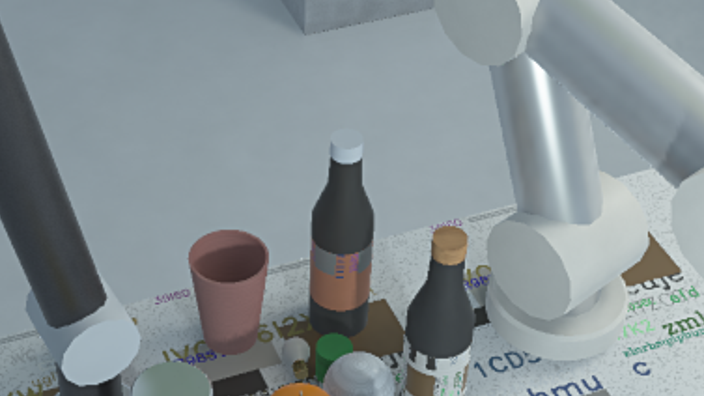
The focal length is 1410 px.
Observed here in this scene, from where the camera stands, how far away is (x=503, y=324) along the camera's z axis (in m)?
1.40

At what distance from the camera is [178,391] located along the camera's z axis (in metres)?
1.18

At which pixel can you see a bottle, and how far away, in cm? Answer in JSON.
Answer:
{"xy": [439, 340], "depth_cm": 122.0}

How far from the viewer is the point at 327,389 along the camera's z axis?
1.30 metres

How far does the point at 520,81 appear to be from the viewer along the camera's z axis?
1.27 meters

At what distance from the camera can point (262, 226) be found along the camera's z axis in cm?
255.2

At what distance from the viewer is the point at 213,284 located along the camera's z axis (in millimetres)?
1305

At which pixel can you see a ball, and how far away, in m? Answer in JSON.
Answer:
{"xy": [359, 380], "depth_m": 1.281}
